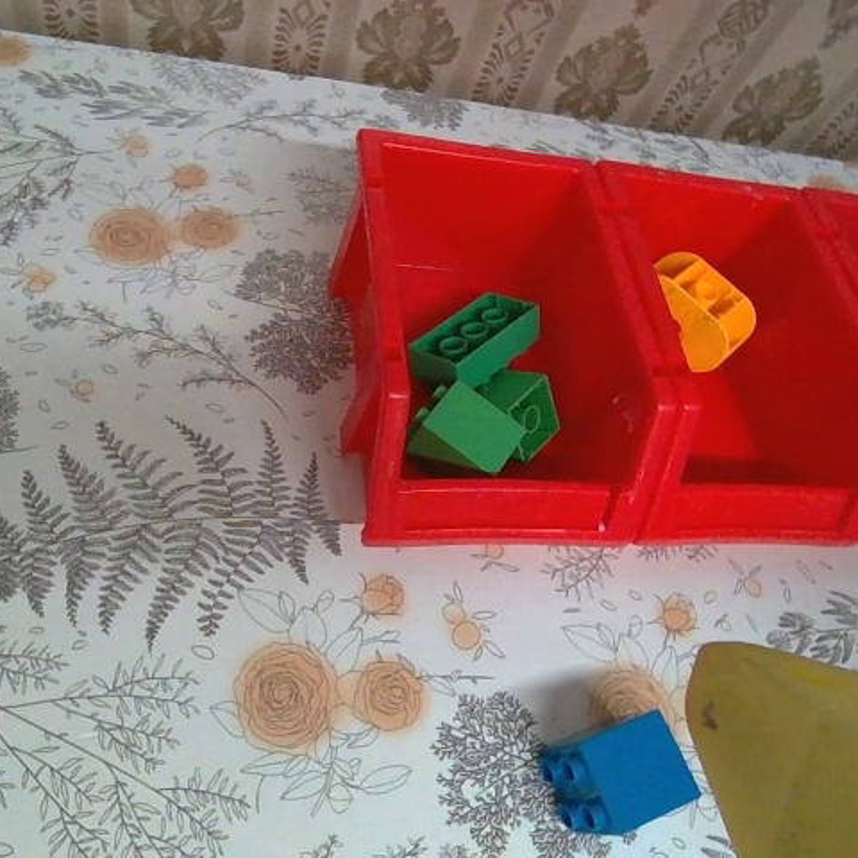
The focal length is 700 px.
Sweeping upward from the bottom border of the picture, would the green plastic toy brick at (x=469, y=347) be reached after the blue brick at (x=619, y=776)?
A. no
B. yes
B
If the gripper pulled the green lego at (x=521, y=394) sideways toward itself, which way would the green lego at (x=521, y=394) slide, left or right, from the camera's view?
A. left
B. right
A
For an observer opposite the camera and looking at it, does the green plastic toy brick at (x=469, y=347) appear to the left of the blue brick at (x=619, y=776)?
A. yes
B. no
B
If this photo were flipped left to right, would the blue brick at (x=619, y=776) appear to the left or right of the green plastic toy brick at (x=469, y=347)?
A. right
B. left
B
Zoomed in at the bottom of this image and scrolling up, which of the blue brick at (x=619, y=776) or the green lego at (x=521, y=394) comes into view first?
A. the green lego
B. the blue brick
B
